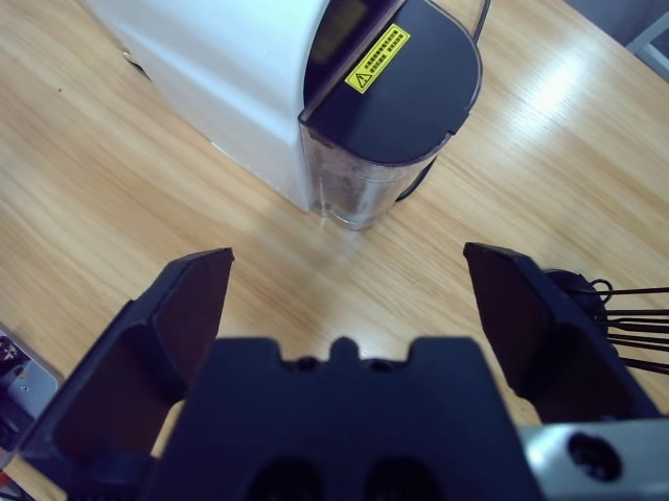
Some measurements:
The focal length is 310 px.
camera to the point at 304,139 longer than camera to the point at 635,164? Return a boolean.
false
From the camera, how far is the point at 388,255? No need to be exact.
around 328 mm
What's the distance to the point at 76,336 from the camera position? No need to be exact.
around 298 mm
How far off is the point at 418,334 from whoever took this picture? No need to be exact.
around 324 mm
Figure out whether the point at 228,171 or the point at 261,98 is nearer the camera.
the point at 261,98
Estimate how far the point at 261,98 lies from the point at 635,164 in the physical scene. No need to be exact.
around 435 mm
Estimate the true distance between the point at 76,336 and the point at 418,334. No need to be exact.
around 339 mm
